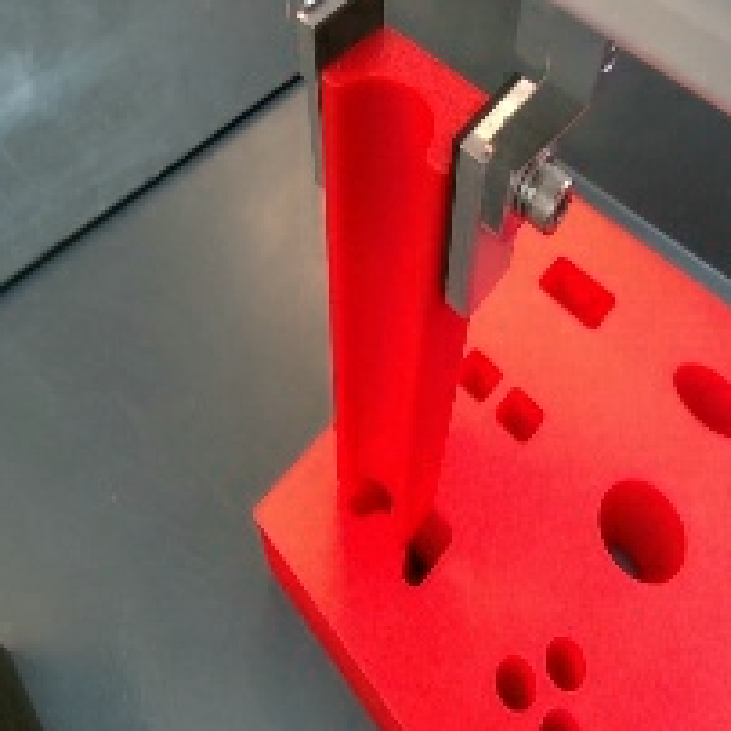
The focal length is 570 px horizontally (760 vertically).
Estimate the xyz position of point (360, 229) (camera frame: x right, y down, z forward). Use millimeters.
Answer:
(-1, -27, 146)

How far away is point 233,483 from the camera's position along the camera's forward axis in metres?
0.303

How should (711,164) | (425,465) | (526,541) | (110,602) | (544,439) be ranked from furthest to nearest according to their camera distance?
(711,164), (110,602), (544,439), (526,541), (425,465)

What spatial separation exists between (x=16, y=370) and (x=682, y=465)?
1.195 ft

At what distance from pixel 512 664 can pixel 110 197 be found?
347 mm

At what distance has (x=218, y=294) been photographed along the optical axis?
363mm

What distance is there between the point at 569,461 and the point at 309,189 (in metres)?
0.240

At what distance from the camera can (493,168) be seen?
10.5cm

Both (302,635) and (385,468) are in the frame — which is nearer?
(385,468)

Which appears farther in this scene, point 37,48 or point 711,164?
point 37,48

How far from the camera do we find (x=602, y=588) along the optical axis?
0.224m

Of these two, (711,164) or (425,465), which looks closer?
(425,465)

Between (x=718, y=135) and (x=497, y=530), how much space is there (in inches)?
9.65

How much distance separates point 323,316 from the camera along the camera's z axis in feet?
1.157

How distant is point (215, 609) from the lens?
0.899 ft

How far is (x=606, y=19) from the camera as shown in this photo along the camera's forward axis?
0.247 feet

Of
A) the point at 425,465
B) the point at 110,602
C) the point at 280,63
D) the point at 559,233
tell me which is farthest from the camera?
the point at 280,63

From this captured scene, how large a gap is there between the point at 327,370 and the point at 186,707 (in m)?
0.148

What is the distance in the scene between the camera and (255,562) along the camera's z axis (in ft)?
0.930

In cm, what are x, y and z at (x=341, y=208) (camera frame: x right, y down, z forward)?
(-0.6, -3.0, 14.2)

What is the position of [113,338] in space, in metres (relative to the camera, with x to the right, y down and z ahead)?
(-0.155, -0.013, 0.350)

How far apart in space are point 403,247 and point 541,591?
0.133 metres

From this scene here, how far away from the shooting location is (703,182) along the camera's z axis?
0.350 metres
